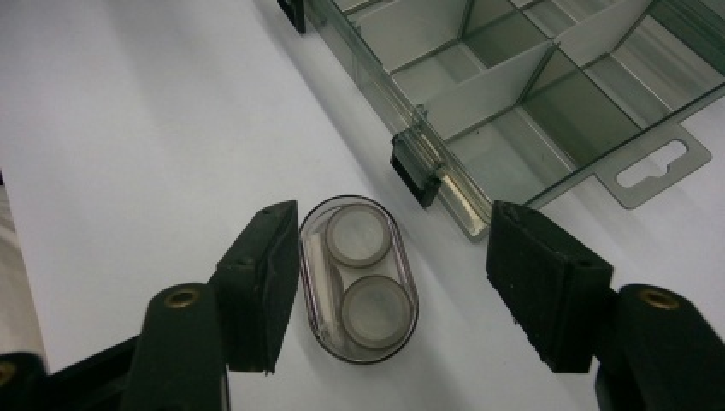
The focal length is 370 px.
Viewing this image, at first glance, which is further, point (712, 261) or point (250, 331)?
point (712, 261)

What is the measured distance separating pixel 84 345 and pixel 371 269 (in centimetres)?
11.9

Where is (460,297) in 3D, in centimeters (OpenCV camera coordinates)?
(4.0, 3.8, 15.2)

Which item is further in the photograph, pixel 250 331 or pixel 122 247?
pixel 122 247

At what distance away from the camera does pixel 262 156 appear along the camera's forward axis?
0.18 metres

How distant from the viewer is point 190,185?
0.565ft

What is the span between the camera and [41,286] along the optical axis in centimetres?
15.6

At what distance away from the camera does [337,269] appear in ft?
0.45

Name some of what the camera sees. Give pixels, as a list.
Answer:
- small oval clear case (359, 278)

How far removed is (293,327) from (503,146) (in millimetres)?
125

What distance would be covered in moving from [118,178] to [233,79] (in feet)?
0.24

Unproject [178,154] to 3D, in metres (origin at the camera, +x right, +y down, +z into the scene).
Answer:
(-0.088, -0.024, 0.179)

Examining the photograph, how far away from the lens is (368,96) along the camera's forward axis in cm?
17.8

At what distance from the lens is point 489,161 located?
0.17 metres

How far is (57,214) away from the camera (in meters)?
0.17

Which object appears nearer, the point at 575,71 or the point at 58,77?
the point at 575,71

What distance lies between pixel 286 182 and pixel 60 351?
0.368 ft

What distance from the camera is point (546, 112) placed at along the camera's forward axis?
6.65 inches
